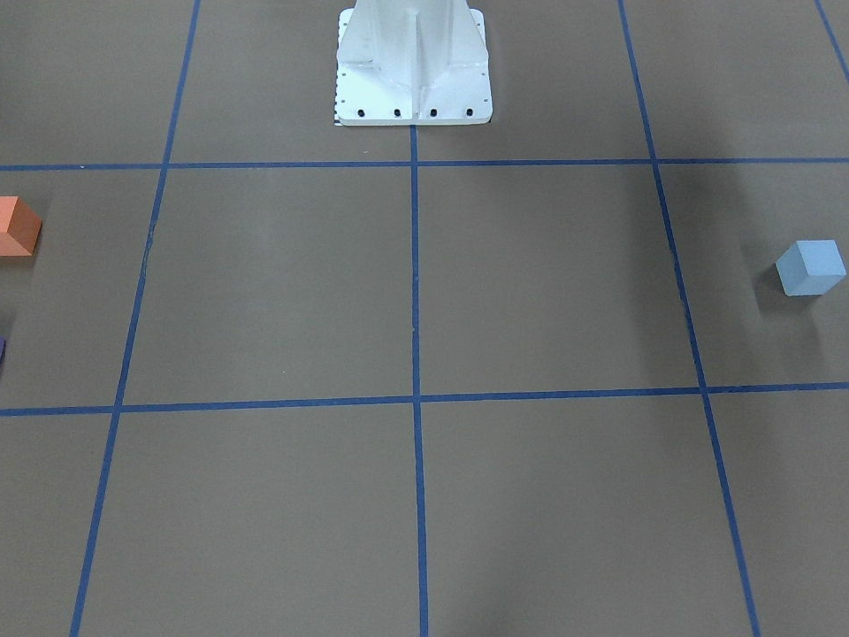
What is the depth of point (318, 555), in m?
0.75
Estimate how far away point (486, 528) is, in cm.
76.9
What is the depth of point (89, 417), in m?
0.81
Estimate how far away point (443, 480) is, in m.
0.79
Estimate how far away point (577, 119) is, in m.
1.05
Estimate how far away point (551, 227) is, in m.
0.96
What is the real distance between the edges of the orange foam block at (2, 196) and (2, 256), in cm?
8.4
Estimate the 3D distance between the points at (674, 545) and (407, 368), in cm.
41.5
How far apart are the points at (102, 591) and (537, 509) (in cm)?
53.2
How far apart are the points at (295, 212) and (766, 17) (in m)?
0.98
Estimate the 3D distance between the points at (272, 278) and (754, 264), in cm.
73.9
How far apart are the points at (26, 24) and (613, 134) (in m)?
1.05
